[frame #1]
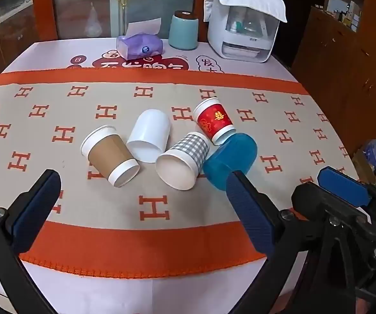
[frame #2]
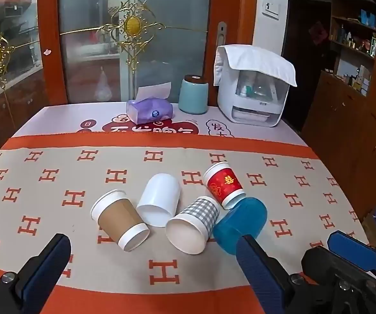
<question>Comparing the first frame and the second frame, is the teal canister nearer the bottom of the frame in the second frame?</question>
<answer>Yes.</answer>
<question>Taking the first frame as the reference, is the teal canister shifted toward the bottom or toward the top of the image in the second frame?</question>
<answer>Toward the bottom.</answer>
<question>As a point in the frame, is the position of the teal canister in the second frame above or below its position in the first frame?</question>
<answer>Below.</answer>
